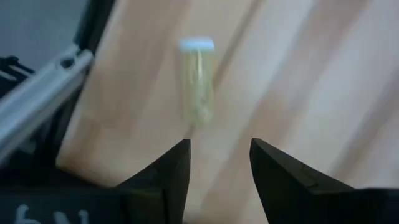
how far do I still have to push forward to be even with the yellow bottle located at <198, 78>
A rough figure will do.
0.08 m
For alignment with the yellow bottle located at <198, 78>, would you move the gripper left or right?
Left
